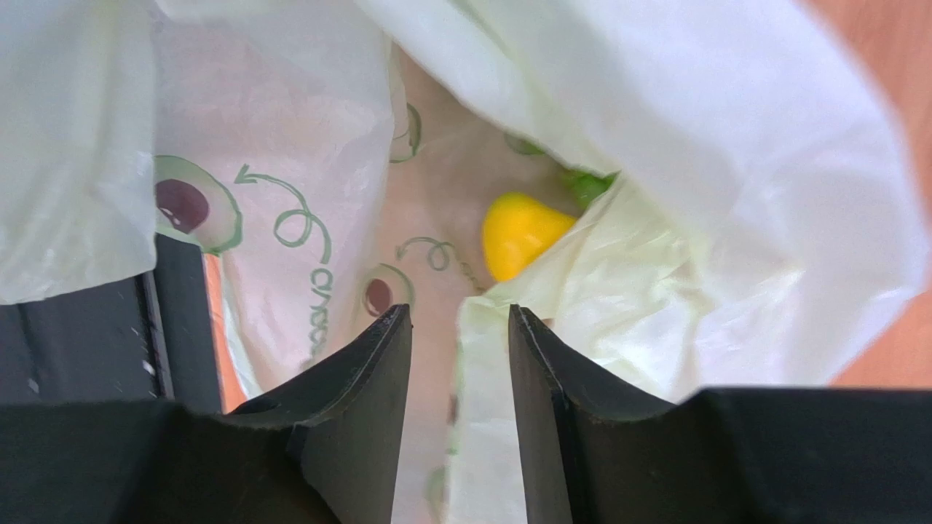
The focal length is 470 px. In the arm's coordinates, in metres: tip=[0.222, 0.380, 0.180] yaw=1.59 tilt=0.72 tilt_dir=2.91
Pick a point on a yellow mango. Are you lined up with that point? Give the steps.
Yellow mango: at (523, 231)
Where the gripper would land if lowered vertically: (407, 242)
Error right in the picture: about 0.068 m
Error up in the picture: about 0.008 m
Picture right, in the arm's axes = (cos(yaw), sin(yaw)) = (cos(1.59), sin(1.59)) = (-0.019, 1.000)
Picture up, in the arm's axes = (-sin(yaw), cos(yaw)) = (-1.000, -0.019)
Move = error right * picture right + error up * picture up = 0.068 * (-0.019, 1.000) + 0.008 * (-1.000, -0.019) = (-0.009, 0.068) m
Target = tip + move = (0.222, 0.380) + (-0.009, 0.068) = (0.213, 0.448) m
Distance to move = sqrt((-0.009)^2 + 0.068^2) = 0.069 m
Lined up (within 0.02 m)? 0.069 >= 0.02, so no
